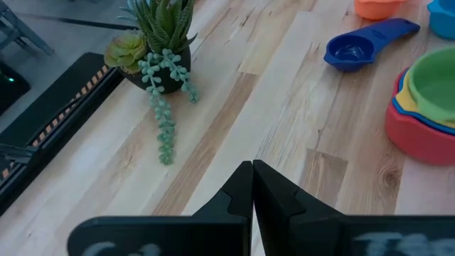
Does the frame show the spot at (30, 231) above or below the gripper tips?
Below.
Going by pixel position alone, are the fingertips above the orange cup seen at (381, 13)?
No.
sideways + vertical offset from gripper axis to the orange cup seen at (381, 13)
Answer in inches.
Right 7.6in, then up 3.9in.
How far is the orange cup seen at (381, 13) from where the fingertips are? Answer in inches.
12.9in.
